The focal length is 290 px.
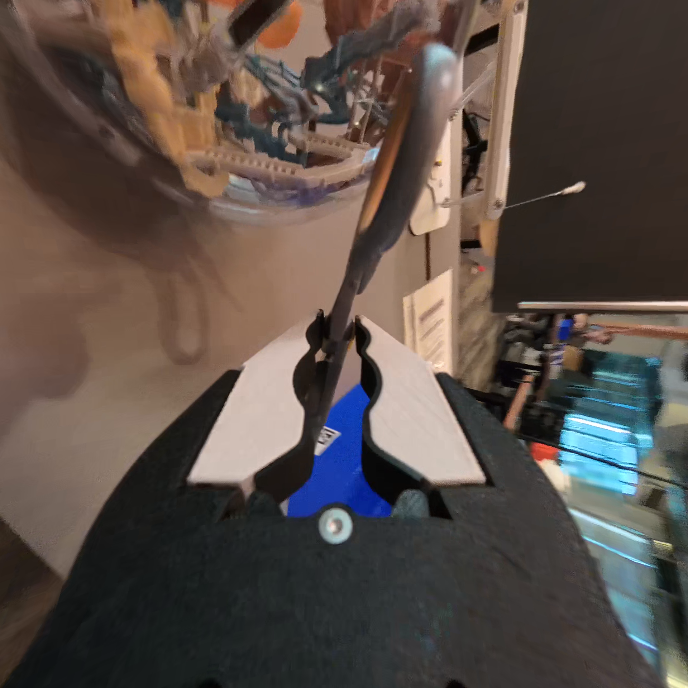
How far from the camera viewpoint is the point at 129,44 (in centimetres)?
9.5

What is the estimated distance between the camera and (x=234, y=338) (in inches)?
10.56

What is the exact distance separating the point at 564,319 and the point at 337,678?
16.217ft

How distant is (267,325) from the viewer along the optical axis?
0.294 metres

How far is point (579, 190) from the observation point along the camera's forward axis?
0.343 m

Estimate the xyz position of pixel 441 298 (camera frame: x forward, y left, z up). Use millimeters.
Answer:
(632, -214, 99)

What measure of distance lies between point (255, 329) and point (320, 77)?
20.1cm

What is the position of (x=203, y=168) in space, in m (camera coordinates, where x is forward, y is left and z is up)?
(0.136, 0.066, 0.082)

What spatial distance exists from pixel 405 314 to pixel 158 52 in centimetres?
45.6

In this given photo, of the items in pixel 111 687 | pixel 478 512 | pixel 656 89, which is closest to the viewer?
pixel 111 687

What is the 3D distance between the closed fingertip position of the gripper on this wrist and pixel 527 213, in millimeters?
350

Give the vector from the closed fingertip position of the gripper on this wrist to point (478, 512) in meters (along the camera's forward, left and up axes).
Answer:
(-0.094, -0.027, -0.048)

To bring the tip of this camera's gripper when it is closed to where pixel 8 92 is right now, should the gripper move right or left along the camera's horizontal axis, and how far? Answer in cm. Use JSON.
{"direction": "left", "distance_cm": 17.3}

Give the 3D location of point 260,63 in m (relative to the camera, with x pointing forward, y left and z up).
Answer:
(0.125, 0.036, 0.121)

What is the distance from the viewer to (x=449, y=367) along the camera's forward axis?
74.7 cm

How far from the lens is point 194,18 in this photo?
0.101 metres

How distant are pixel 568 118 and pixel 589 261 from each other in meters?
0.164

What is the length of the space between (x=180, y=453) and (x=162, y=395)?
191 mm

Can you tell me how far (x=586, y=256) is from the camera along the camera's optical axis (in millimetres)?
362

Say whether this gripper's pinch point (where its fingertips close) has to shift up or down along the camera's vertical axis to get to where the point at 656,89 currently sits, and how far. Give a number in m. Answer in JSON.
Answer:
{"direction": "up", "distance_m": 0.252}

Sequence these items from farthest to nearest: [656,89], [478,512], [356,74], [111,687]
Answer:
[656,89] → [356,74] → [478,512] → [111,687]

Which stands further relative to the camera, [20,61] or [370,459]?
[20,61]

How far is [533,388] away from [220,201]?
4.670 m

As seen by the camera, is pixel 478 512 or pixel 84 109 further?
pixel 84 109

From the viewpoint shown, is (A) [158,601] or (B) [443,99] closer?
(A) [158,601]

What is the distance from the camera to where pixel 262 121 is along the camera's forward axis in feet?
0.445

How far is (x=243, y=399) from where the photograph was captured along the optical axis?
0.085 m
